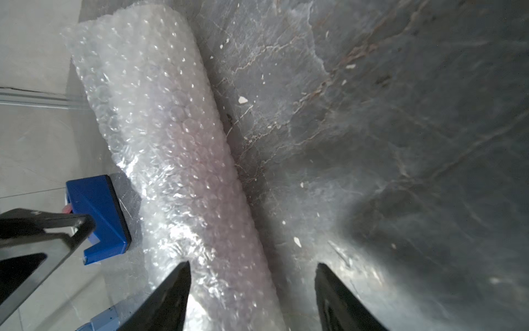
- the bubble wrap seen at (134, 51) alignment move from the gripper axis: 88 millimetres to the left and 97 millimetres up
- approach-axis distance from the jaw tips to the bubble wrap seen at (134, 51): 89 millimetres
